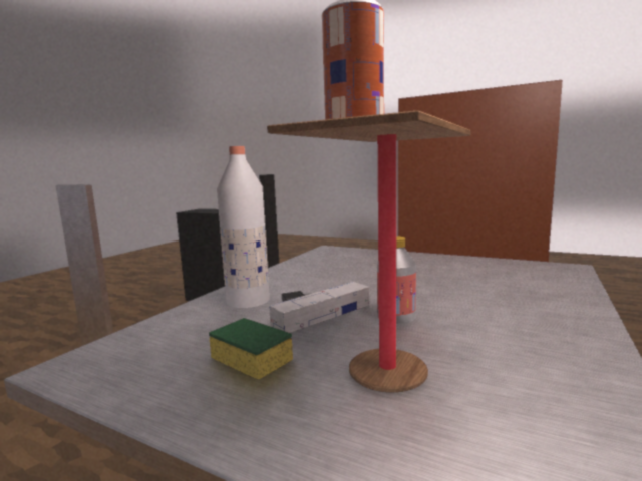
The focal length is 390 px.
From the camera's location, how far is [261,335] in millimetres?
543

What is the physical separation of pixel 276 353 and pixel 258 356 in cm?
3.2

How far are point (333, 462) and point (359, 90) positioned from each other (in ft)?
1.19

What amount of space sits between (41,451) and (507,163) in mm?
2313

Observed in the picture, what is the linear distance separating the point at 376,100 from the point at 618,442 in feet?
1.34

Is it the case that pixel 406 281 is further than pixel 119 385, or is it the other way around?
pixel 406 281

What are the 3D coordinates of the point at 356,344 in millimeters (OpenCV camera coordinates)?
(54, 158, 595)

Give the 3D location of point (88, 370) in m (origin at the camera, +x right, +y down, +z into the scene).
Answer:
(-0.326, 0.182, 0.547)

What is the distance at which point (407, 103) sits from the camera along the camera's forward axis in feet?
6.46

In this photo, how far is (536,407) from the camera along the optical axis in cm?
43.0

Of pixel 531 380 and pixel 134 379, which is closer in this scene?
pixel 531 380

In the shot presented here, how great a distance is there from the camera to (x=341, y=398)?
18.09 inches

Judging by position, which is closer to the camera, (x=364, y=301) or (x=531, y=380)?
(x=531, y=380)

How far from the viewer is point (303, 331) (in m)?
0.65

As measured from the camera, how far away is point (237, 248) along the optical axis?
0.74m

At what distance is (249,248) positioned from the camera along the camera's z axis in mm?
749

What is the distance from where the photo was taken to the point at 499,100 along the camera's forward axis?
1.78 metres
